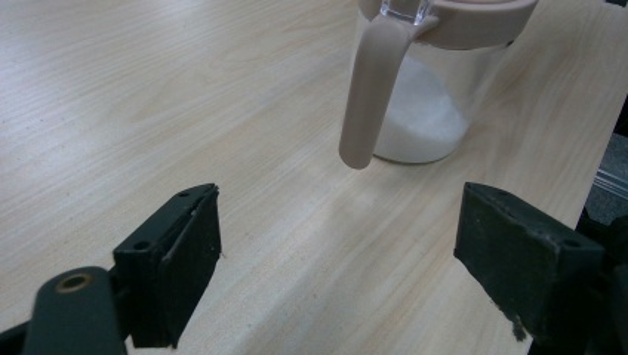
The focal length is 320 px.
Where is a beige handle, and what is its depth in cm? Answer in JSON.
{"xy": [388, 34], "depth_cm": 11.7}
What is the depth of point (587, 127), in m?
0.225
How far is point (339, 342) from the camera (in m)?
0.130
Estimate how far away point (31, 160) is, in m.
0.180
